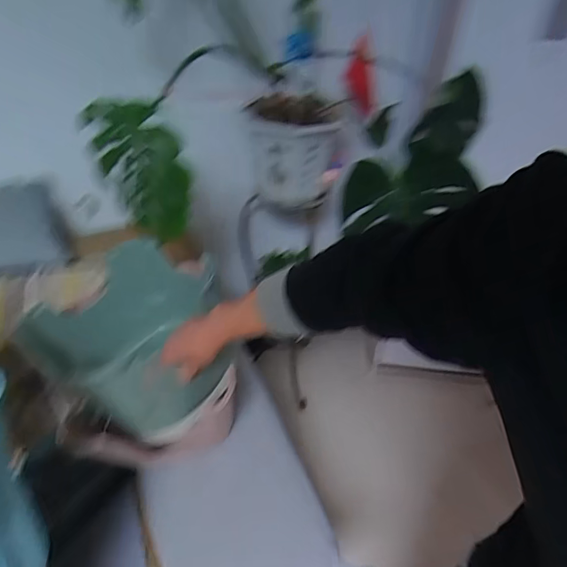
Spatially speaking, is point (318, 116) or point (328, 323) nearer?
point (328, 323)

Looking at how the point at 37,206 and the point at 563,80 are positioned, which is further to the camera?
the point at 37,206

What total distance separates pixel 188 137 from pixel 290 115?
374 mm

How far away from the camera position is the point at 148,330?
2.816ft

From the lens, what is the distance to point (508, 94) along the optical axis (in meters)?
1.038

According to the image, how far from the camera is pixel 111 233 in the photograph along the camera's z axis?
1192 mm

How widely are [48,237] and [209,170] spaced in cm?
50.7

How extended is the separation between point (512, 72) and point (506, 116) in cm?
10.2

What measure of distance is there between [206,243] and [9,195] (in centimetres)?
56.1

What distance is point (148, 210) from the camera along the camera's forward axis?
822mm

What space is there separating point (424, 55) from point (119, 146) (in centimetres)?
79.9

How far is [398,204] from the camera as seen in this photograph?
86.7 cm

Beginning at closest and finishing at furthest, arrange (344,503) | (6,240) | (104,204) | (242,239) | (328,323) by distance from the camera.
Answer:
(328,323), (6,240), (104,204), (242,239), (344,503)

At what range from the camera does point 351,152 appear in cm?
114.4

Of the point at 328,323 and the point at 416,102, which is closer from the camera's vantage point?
the point at 328,323

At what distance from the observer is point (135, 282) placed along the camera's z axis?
80.6 cm

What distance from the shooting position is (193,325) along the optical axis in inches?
22.86

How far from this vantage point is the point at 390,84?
42.79 inches

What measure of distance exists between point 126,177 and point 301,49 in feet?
1.636

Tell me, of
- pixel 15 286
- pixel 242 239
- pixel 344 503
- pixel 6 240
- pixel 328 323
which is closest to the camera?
pixel 328 323

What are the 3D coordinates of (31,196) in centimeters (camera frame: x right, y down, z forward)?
(-68.9, -23.9, 116.4)

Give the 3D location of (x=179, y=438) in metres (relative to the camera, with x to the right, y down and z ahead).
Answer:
(-0.174, 0.259, 0.714)

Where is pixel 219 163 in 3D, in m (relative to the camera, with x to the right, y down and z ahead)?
(-0.175, -0.327, 1.157)
